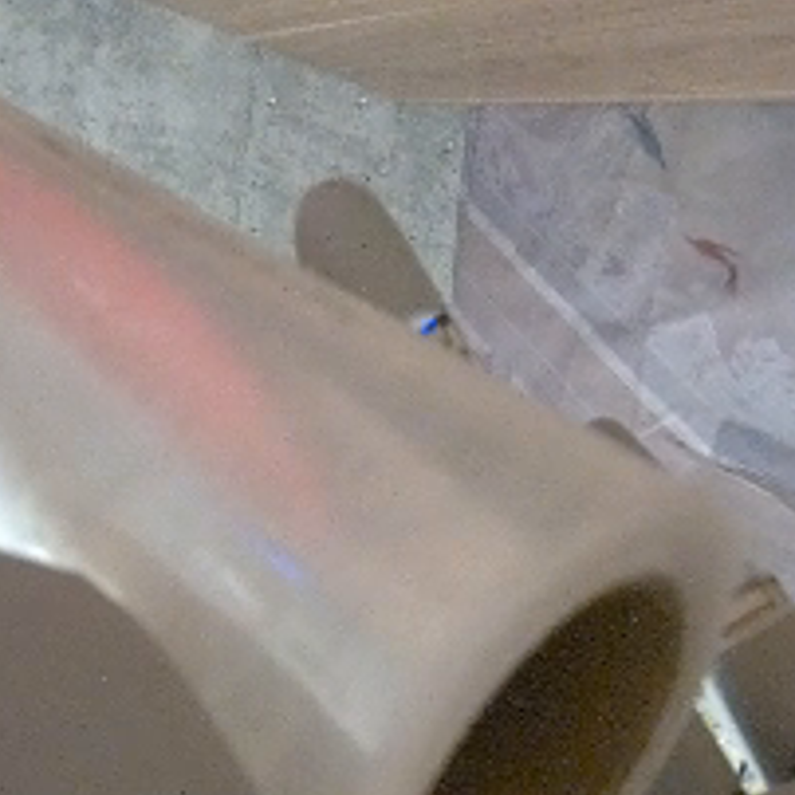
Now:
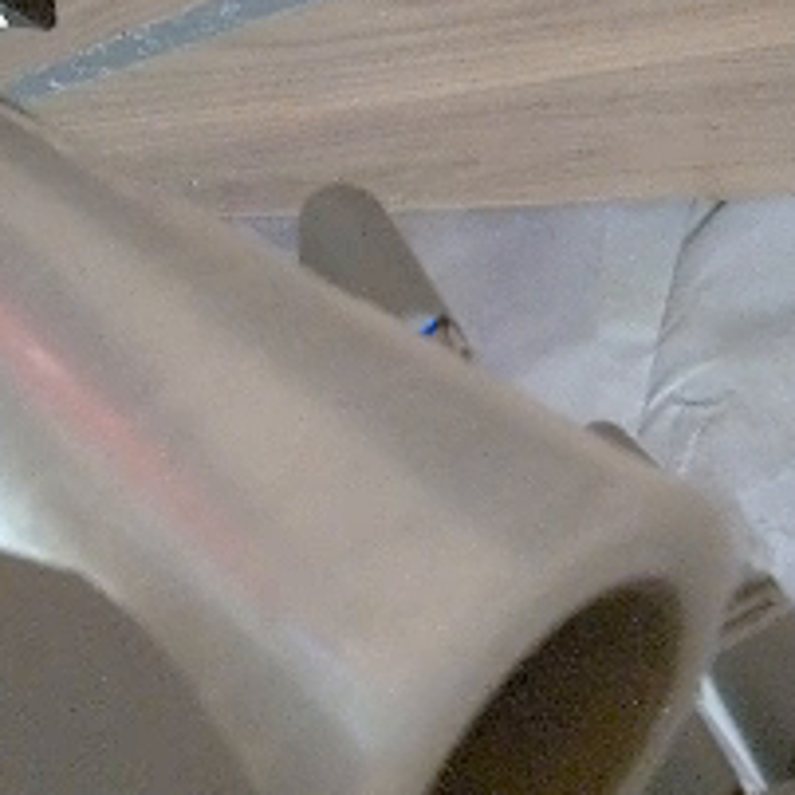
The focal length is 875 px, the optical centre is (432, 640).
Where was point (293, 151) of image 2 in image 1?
[589, 20]
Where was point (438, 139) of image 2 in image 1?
[762, 7]
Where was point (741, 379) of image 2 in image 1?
out of view
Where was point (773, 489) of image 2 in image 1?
out of view
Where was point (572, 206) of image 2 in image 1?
out of view
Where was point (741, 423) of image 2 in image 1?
out of view
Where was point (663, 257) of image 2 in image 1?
out of view
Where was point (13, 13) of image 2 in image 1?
out of view
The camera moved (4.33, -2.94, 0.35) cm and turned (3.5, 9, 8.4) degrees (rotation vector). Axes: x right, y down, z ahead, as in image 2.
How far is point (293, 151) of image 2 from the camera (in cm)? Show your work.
In image 1: (589, 20)
Lens distortion: small, but non-square pixels can throw off triangulation
Depth by eye ≈ 49.1 cm
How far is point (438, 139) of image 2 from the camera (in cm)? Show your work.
In image 1: (762, 7)
Lens distortion: small, but non-square pixels can throw off triangulation
Depth by eye ≈ 42.2 cm
